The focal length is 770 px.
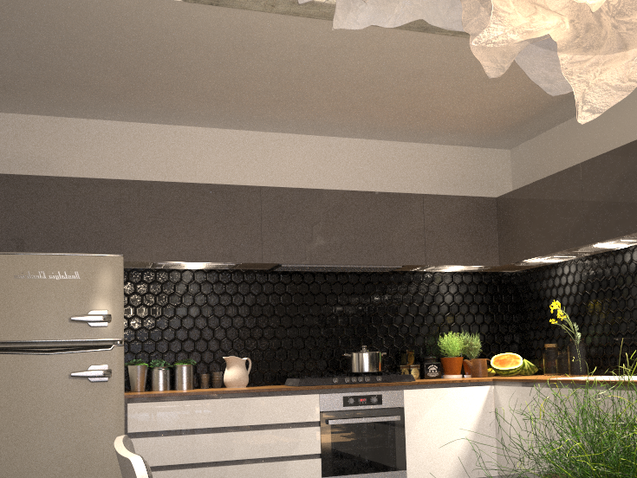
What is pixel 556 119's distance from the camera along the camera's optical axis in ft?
18.1

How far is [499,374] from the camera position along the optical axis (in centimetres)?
556

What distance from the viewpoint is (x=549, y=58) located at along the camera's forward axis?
5.56 feet

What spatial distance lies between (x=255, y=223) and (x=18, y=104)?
65.1 inches

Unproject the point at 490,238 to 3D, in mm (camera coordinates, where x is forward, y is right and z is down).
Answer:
(5701, 1285, -4)

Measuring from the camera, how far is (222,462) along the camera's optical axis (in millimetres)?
4638

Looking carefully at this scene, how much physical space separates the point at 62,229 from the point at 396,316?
243 centimetres

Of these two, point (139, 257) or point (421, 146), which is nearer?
point (139, 257)

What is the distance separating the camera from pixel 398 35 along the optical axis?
13.4ft

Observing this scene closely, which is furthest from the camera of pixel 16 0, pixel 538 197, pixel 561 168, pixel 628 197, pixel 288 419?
pixel 561 168

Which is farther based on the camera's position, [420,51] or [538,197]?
[538,197]

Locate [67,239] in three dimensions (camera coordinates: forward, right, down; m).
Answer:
(4.82, -1.54, 0.01)

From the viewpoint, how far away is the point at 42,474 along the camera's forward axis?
4222 millimetres

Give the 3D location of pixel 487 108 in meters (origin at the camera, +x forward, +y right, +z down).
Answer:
(5.25, 1.15, -0.89)

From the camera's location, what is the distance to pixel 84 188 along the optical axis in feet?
16.1

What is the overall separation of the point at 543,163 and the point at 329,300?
1939 millimetres

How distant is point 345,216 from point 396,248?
0.44 meters

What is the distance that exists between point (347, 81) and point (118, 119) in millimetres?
1653

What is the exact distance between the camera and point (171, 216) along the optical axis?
5.03 metres

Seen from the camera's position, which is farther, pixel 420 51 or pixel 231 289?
pixel 231 289

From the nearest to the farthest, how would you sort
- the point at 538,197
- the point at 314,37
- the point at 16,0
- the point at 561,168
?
the point at 16,0
the point at 314,37
the point at 538,197
the point at 561,168

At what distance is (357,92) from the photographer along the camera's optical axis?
4.90m

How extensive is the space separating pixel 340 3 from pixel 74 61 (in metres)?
3.15
